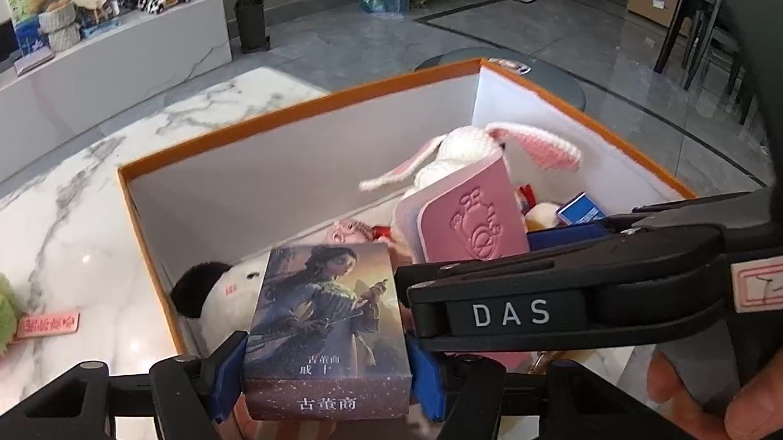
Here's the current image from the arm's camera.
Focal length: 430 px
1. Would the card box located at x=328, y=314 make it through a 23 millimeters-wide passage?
no
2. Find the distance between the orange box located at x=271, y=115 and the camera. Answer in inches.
9.9 inches
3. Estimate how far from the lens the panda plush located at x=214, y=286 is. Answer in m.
0.221 meters
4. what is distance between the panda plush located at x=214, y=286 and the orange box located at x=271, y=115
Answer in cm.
10.8 centimeters
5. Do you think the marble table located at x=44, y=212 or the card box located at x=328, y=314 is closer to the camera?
the card box
